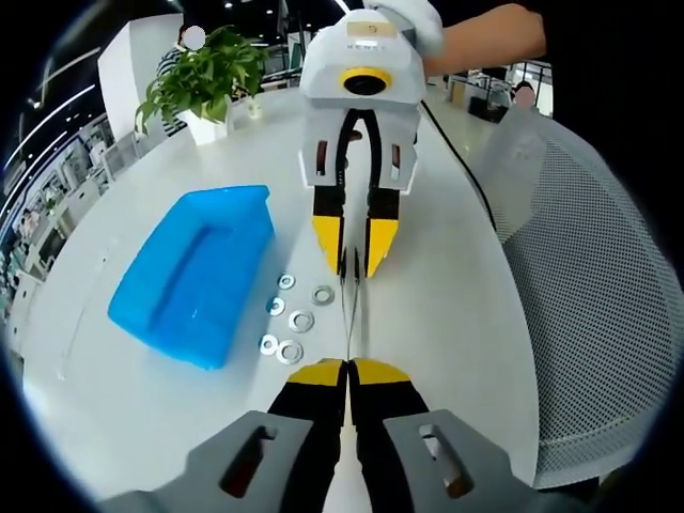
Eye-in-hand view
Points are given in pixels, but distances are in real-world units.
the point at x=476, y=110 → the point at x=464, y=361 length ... 5509 millimeters
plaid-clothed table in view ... false
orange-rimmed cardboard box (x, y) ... no orange-rimmed cardboard box in view
